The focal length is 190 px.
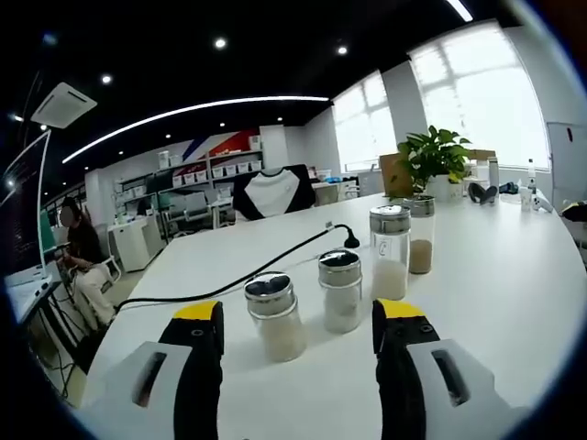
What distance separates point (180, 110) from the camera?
262.5cm

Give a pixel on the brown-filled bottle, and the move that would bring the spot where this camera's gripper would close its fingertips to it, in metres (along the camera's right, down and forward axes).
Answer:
(421, 234), offset (0.190, -0.025, 0.130)

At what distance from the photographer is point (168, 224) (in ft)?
11.916

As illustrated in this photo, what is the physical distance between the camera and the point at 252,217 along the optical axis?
1053mm

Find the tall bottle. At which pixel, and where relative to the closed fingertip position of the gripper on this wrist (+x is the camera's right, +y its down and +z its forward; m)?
(390, 252), offset (0.111, -0.009, 0.086)

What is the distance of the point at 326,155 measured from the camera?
4.701 metres

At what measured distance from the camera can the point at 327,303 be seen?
188 mm

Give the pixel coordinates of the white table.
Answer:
[514,275]

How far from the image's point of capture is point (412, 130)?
2.231 meters

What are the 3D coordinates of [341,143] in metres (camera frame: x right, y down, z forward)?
(0.936, -1.656, 4.013)

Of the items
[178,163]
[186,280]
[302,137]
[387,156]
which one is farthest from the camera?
[302,137]

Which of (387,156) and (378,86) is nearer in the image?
(387,156)

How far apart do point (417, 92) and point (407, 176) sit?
210.9cm

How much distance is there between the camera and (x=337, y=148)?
163.98 inches

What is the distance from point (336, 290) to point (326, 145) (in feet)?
15.919

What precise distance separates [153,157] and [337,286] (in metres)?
5.546

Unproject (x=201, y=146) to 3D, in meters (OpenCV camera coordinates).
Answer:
(-2.620, -1.908, 4.422)

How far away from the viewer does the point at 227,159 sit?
457.7cm

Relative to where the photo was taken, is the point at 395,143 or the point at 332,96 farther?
the point at 332,96

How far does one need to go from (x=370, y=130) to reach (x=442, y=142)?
2.769 metres
